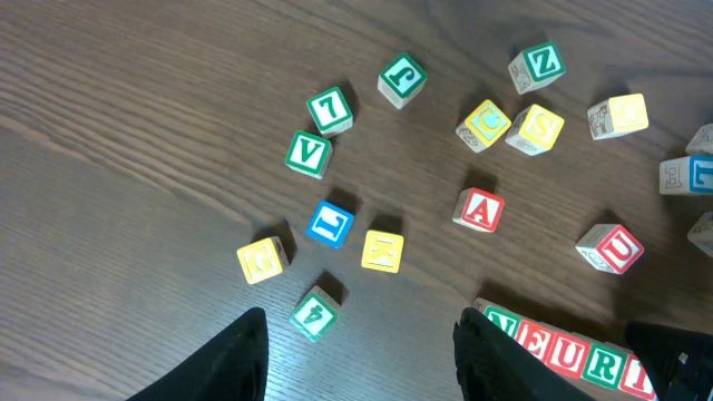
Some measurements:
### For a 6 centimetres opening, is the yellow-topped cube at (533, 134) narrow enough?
yes

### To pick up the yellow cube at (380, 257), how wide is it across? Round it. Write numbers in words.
three centimetres

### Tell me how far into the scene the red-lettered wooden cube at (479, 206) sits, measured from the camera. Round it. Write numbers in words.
thirty centimetres

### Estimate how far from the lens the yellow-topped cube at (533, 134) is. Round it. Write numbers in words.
thirty centimetres

